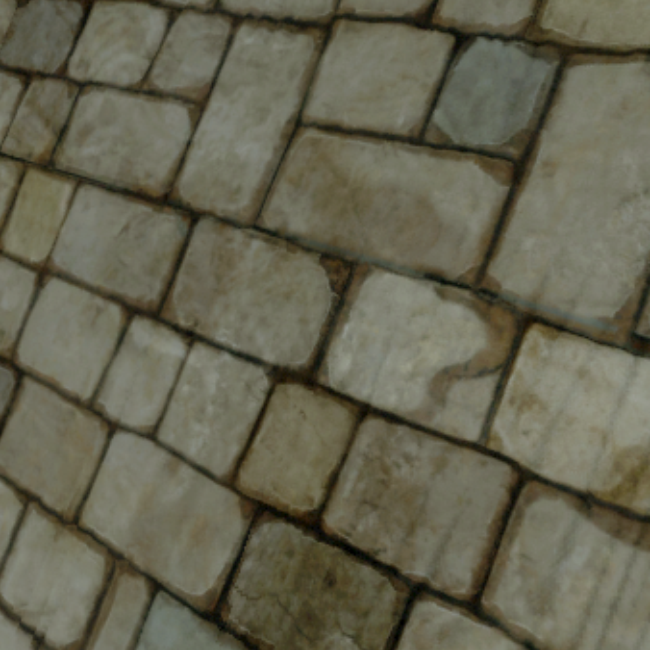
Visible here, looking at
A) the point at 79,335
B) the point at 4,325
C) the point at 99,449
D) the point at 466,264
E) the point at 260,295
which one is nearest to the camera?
the point at 466,264

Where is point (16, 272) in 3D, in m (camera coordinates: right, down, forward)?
(-1.15, -0.19, 2.38)

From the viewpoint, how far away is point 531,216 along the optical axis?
5.01ft

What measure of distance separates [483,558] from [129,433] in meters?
1.15

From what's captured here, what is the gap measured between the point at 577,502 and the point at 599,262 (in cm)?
56

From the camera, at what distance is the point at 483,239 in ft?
5.14

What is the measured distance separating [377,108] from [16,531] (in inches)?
71.0

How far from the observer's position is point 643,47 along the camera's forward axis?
1489 millimetres

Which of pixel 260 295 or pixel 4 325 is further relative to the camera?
pixel 4 325

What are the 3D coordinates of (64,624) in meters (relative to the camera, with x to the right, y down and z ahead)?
(-0.80, 0.93, 1.91)

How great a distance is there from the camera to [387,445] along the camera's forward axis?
61.5 inches

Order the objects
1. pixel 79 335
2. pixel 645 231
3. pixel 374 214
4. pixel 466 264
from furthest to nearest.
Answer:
pixel 79 335, pixel 374 214, pixel 466 264, pixel 645 231

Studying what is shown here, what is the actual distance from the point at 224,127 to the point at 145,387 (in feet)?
2.88

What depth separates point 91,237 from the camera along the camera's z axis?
2227 millimetres

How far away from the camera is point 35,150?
2475 millimetres

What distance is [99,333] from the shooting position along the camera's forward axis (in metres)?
2.11

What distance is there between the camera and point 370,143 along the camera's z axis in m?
1.79

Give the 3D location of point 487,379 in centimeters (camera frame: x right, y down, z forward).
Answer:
(40, 14, 149)

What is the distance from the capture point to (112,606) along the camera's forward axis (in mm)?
1836

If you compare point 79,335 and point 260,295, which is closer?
point 260,295

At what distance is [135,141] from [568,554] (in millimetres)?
1894

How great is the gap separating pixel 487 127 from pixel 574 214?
0.34 m

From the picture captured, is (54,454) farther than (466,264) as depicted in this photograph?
Yes
